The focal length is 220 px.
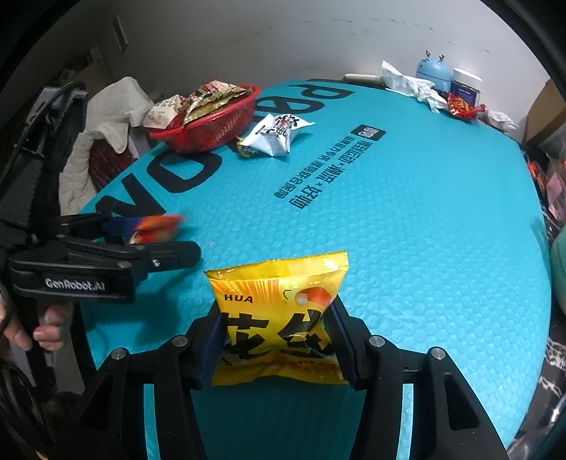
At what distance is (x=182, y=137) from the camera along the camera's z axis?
0.232 m

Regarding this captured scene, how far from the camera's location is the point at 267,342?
0.090m

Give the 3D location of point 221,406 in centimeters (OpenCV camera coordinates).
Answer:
(-3.2, 9.4, 9.6)

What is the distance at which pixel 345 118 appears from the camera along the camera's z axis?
27.3 cm

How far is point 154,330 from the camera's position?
0.131 m

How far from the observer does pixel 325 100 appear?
0.336 metres

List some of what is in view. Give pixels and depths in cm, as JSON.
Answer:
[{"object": "heaped red basket", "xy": [212, 131], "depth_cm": 23.9}, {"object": "yellow packet", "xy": [279, 315], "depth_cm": 9.2}]

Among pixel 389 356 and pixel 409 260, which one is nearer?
pixel 389 356

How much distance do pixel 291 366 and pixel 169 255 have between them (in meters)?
0.095

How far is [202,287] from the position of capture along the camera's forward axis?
14.8cm

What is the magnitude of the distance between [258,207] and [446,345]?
0.177m

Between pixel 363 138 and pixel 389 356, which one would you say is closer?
pixel 389 356

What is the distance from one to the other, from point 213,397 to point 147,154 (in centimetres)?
40.2

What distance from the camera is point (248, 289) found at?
9.9 cm

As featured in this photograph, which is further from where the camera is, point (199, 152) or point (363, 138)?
point (199, 152)

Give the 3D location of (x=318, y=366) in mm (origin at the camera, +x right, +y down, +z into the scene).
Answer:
(20, 63, 96)

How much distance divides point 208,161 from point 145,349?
228 millimetres

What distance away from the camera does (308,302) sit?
0.311ft
